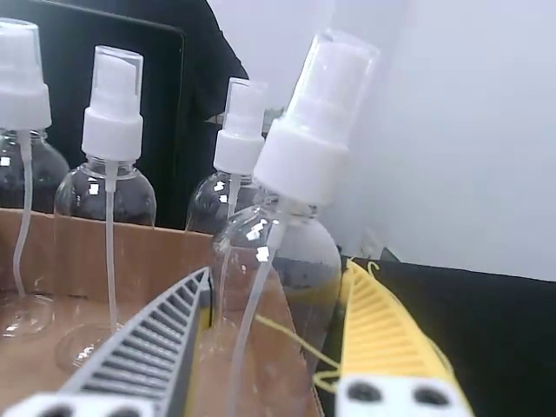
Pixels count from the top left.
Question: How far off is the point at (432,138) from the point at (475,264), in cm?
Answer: 37.6

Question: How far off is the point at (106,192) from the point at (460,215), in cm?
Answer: 104.3

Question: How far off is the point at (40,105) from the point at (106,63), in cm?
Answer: 4.4

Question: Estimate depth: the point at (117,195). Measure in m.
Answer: 0.163

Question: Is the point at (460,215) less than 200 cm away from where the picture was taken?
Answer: yes

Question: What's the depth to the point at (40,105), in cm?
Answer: 16.7

